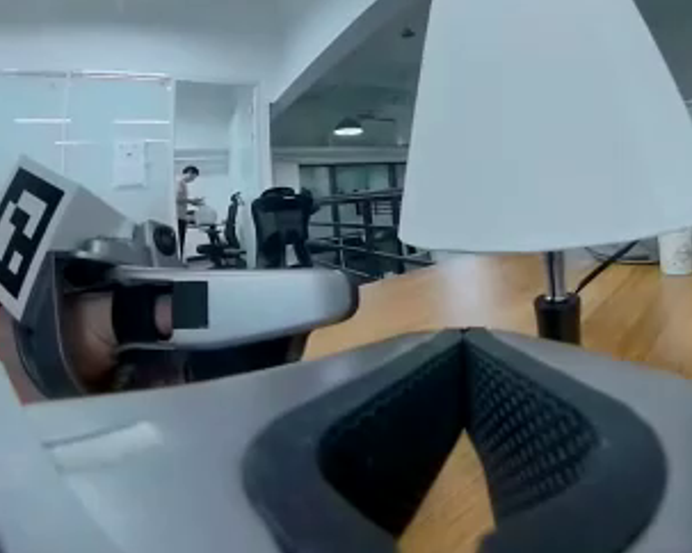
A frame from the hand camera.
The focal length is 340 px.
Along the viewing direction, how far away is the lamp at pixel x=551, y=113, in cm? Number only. 11.5
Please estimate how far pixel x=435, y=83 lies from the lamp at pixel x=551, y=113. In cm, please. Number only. 6.9
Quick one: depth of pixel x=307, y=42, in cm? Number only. 248.5
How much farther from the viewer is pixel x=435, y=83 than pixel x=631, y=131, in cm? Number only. 5.7
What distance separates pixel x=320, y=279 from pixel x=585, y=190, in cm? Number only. 11.5
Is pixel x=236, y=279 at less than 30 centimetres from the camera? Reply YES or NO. YES
